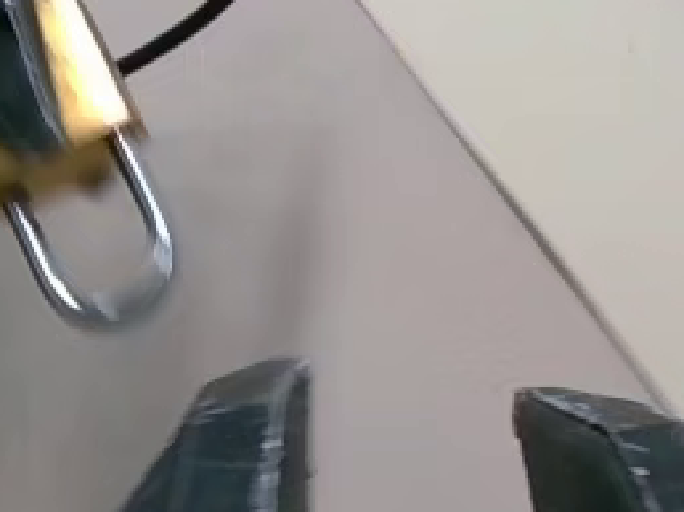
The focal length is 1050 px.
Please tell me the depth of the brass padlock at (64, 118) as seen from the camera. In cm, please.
around 12.9 cm
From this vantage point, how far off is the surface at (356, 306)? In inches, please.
around 12.2 in
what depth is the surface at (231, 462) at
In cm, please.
around 7.3 cm
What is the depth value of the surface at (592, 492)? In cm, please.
around 7.7 cm
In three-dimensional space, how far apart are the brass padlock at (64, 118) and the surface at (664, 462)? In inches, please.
around 3.3 in
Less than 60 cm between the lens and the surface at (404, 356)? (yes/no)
yes
